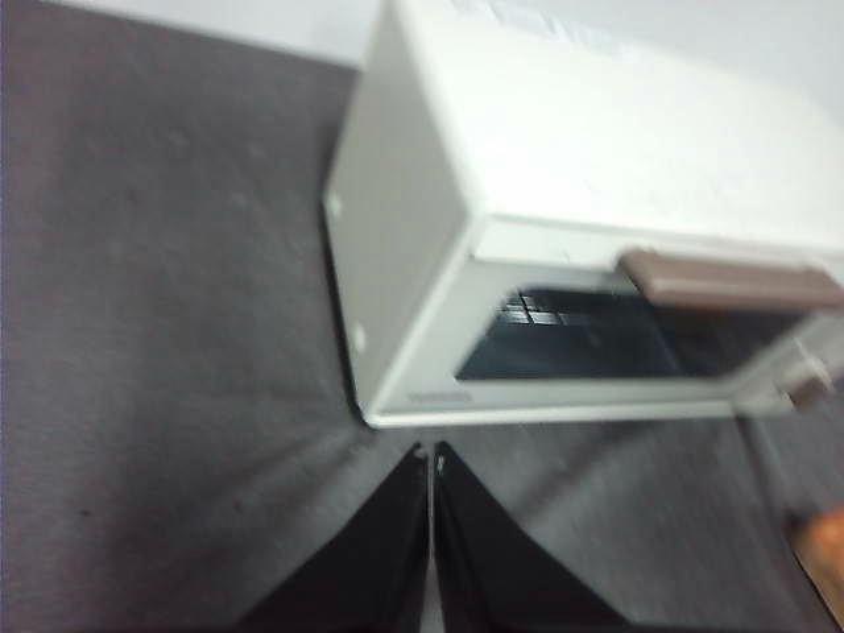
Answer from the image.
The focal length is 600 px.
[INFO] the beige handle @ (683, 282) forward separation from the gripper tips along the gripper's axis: 5.9 inches.
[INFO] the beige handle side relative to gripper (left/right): Right.
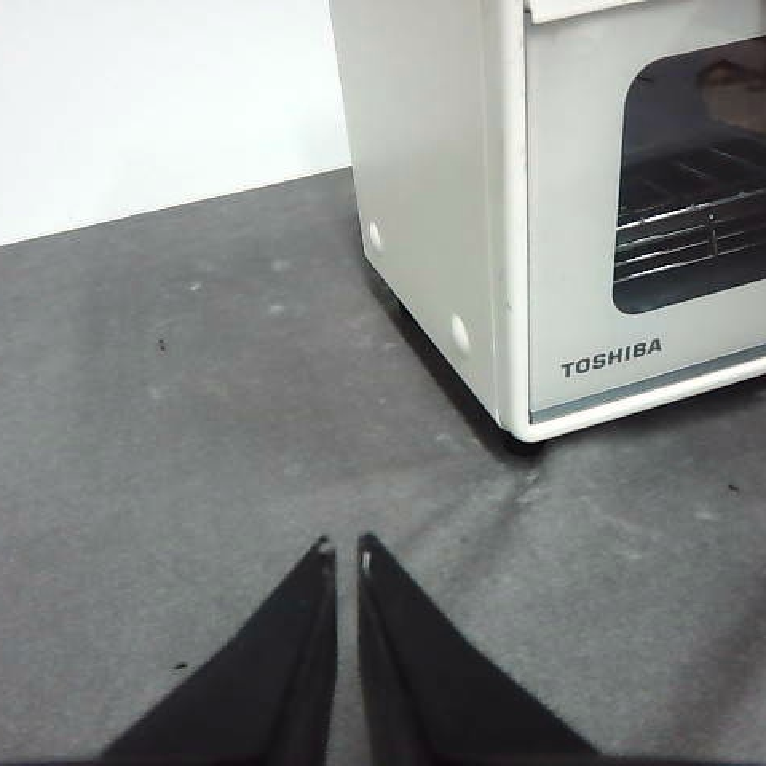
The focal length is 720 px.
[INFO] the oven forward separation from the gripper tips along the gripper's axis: 5.5 inches.
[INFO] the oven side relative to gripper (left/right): Right.
